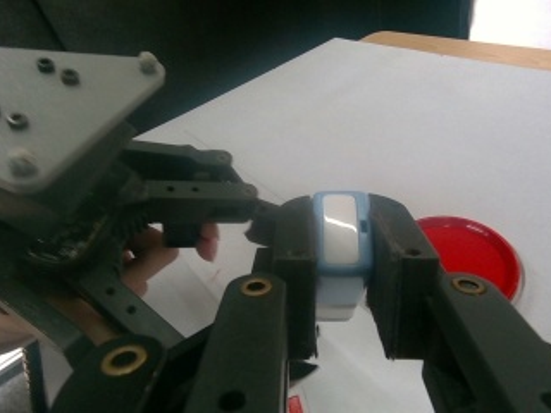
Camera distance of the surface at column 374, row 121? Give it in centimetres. 36.9
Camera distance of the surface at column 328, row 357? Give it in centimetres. 20.0
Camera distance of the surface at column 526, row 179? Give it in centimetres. 25.6
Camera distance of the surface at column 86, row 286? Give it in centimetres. 13.2
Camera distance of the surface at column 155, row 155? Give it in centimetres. 17.2
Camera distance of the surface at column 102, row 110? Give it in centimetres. 10.7
